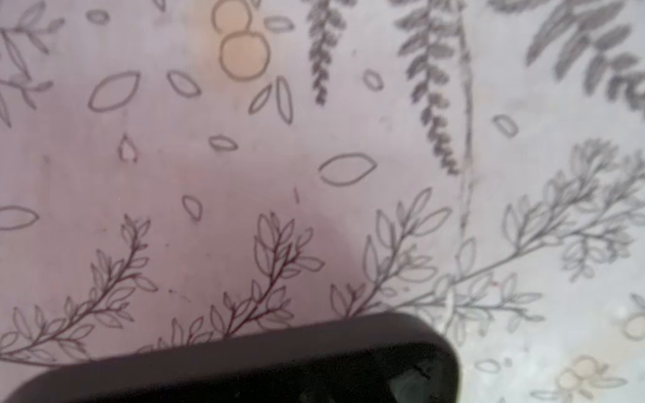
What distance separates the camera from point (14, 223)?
2.84 inches

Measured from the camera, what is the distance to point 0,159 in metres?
0.070

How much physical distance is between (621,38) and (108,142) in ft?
0.298

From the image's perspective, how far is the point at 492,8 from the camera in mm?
79

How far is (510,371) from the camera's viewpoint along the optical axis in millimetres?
92

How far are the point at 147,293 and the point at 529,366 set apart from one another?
80 mm

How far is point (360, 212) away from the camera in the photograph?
8.2 centimetres

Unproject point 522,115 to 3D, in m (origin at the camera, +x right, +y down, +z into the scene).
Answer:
(0.034, -0.014, 0.083)

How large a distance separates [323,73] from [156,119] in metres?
0.031

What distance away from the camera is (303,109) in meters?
0.077

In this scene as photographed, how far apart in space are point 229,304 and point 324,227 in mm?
24

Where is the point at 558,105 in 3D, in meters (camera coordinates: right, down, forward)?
(0.040, -0.015, 0.084)

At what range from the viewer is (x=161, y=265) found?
0.077m

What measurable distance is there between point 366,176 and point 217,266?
3.3 centimetres

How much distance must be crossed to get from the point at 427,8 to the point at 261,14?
28 millimetres

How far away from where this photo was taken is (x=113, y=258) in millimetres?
76

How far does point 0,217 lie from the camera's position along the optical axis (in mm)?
72

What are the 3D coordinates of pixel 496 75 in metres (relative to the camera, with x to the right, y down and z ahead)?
(0.029, -0.020, 0.081)
